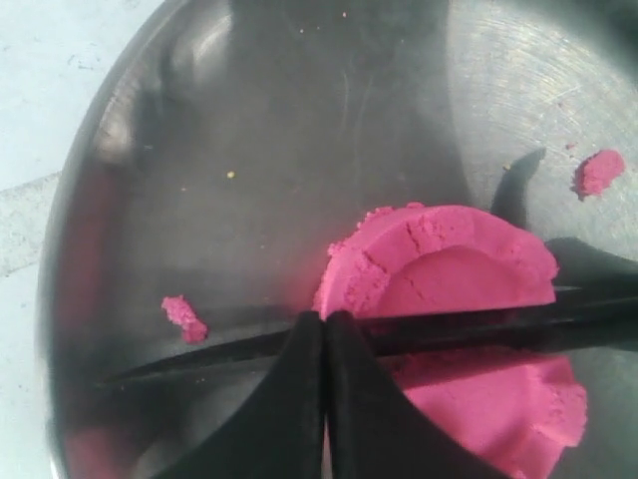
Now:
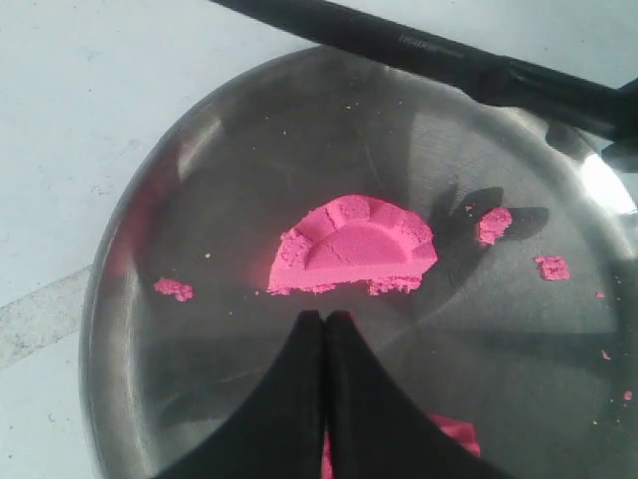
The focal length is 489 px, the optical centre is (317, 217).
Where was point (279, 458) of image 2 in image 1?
on the gripper
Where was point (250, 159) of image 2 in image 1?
[297, 45]
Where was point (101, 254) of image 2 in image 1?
[78, 154]
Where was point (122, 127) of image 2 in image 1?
out of view
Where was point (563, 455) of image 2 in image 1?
out of view
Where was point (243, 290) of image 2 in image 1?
[277, 227]
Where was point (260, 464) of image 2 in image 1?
on the gripper
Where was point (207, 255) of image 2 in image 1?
[231, 174]
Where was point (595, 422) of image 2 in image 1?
out of view
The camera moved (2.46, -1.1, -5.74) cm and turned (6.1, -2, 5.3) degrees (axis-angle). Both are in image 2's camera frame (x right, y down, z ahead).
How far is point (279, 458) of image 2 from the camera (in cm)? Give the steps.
Same point in image 1: it moves with the camera, so can't triangulate
Depth by eye: about 6.2 cm
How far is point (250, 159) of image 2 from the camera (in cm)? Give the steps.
Same point in image 1: (297, 45)
Lens distortion: small
Corrected for the turn = (297, 45) rotated by (-6.1, 2, -5.3) degrees = (301, 103)
Disparity in y = 103 - 159 = -56 px
Pixels from centre = 103 - 217 = -114 px
Depth = (focal length * move down - pixels from centre * move ahead) / disparity = (489 * (-1.1) - (-114) * (-5.74)) / (-56) = (-537.9 - 654.36) / (-56) = -1192.26 / (-56) = 21.3 cm
